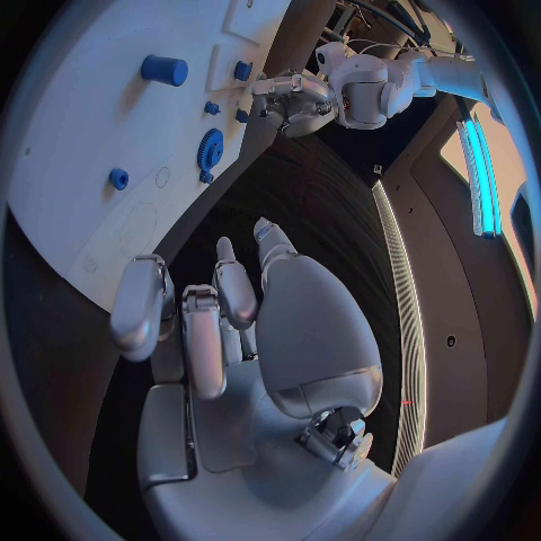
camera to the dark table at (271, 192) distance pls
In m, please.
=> Roughly 1.005 meters
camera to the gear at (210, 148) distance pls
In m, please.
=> Roughly 0.199 meters
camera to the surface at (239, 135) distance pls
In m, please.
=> Roughly 0.296 meters
